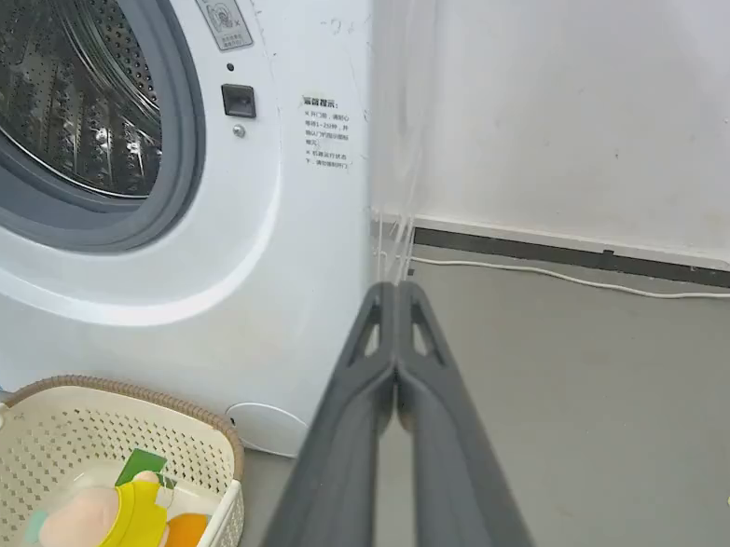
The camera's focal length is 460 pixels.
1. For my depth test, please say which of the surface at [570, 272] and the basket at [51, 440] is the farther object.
That's the surface at [570, 272].
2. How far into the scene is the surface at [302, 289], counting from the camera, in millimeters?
Maybe 393 mm.
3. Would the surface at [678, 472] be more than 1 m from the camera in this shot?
no
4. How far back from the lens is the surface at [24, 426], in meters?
Roughly 0.533 m.
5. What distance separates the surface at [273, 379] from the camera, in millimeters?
485 mm, roughly.
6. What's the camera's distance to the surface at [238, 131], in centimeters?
The camera is 33.4 cm from the surface at [238, 131].
